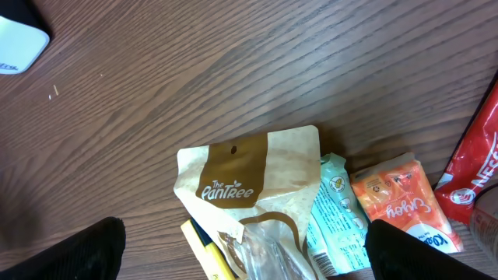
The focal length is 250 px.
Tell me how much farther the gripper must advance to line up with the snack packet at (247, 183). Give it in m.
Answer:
0.097 m.
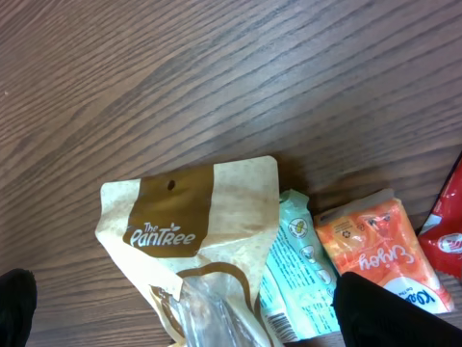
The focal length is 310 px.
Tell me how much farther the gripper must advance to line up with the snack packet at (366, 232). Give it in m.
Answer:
0.084 m.
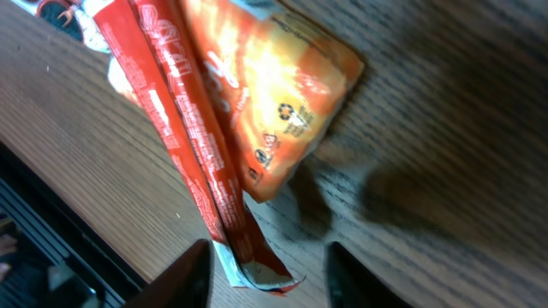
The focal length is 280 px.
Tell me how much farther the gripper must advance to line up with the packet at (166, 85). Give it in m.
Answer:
0.007 m.
